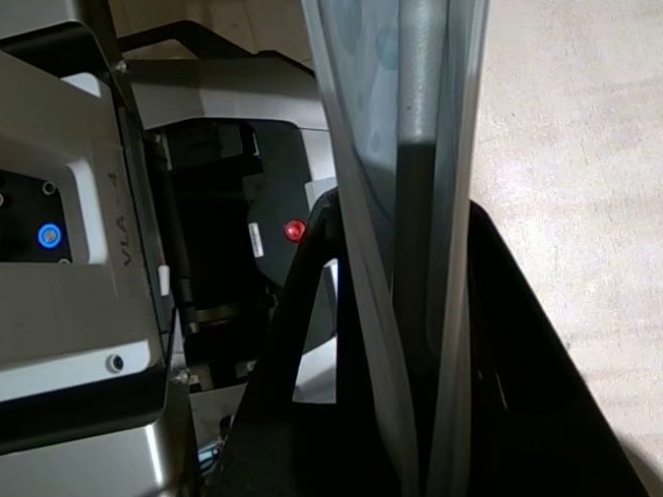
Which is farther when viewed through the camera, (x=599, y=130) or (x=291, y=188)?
(x=291, y=188)

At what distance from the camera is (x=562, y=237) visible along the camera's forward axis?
0.804 feet

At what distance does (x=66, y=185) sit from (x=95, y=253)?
0.05 meters

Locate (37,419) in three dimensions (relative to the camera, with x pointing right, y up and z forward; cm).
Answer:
(-19.0, -11.0, 42.8)

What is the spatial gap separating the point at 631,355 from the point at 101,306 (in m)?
0.27

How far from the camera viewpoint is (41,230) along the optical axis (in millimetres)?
451

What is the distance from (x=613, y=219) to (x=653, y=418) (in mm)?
74

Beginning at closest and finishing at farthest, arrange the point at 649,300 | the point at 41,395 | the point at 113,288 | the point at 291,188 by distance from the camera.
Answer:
the point at 649,300 → the point at 113,288 → the point at 41,395 → the point at 291,188

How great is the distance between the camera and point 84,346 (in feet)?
1.11

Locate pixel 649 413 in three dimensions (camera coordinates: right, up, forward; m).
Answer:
(0.116, -0.060, 0.238)

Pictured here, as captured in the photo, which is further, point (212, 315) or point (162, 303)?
point (212, 315)

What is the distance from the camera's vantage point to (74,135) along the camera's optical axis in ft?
1.25

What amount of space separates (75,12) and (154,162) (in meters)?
0.14

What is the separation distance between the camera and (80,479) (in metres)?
0.41

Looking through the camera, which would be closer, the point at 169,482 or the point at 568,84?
the point at 568,84

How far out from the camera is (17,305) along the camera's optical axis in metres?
0.29

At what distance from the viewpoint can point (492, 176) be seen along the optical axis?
25.0 cm

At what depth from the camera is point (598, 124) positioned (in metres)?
0.24

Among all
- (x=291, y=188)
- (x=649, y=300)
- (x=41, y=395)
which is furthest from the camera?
(x=291, y=188)

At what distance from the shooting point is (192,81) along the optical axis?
83.5 cm

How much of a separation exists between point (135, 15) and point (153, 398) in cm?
90.6

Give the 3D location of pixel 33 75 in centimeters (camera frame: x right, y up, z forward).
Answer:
(-15.7, 9.1, 34.4)

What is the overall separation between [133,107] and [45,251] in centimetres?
12.2
